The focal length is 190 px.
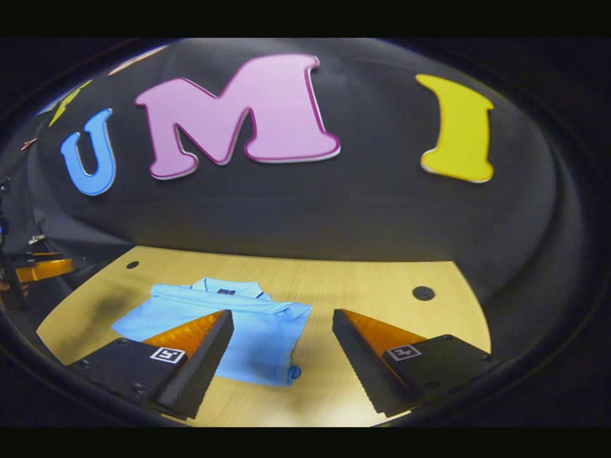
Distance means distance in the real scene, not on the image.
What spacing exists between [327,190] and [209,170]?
0.236 metres

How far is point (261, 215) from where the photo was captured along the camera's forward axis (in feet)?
1.352

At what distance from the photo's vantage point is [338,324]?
12.7 cm

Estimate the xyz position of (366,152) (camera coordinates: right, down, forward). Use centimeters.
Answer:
(11.1, -15.2, 29.8)

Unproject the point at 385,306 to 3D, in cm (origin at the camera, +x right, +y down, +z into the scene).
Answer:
(18.3, 18.5, 36.2)

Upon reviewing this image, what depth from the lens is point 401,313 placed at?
335 mm

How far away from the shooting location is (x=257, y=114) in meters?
0.252

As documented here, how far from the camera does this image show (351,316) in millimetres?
129

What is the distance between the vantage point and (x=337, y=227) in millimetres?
425

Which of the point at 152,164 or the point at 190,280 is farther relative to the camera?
the point at 190,280

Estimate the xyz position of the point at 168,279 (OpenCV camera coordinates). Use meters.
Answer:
(-0.373, 0.153, 0.413)

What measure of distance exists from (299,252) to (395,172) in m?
0.320

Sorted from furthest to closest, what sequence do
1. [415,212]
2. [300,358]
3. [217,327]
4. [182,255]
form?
[182,255] → [415,212] → [300,358] → [217,327]

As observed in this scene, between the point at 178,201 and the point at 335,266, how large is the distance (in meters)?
0.443

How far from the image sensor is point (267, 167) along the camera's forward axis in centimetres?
33.0

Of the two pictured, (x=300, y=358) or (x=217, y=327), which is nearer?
(x=217, y=327)

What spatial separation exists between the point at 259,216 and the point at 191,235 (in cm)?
23.5

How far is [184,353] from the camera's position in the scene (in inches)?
2.29

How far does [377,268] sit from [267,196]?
1.149 feet

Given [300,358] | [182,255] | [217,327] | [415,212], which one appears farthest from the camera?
[182,255]

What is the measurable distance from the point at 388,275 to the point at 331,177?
319 mm

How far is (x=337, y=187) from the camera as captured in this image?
354 mm

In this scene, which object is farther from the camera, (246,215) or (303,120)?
(246,215)
